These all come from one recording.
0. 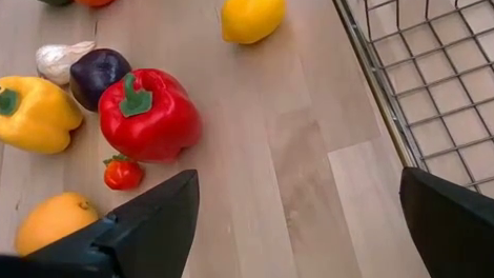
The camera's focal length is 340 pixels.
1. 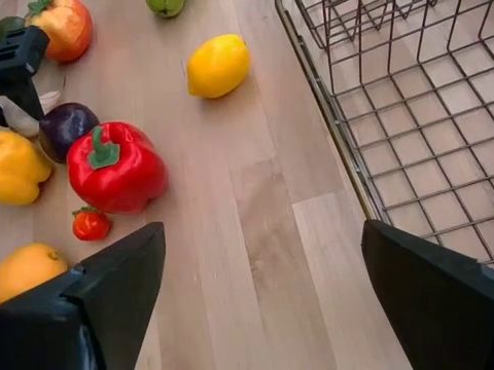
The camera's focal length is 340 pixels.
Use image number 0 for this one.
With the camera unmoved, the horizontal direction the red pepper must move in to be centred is right.
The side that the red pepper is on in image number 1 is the left.
